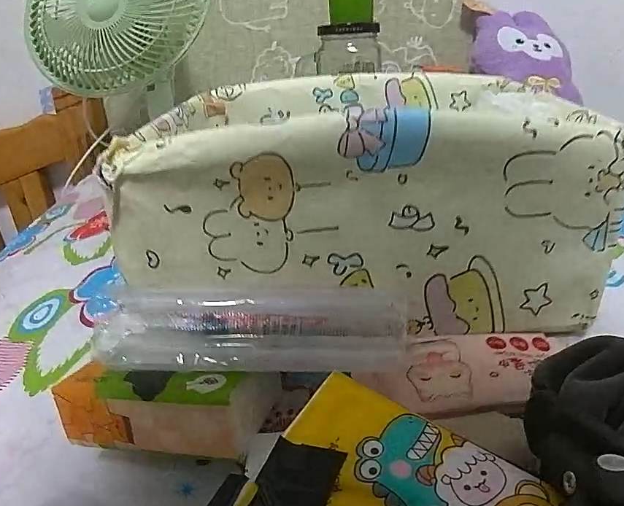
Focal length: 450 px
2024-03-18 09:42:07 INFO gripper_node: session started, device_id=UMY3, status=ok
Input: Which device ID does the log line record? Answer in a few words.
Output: UMY3
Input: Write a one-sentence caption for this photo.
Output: A pale fabric bin with cartoon animals sits on a cluttered table among packs, a jar, a plush toy and a green fan.
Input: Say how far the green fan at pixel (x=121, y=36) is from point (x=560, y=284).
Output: 45.3 centimetres
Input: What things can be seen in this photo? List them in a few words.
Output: Fan, jar, purple plush toy, patterned fabric bin, tissue packs, clear plastic packaging, chair, black item
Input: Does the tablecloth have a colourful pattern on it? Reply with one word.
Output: Yes
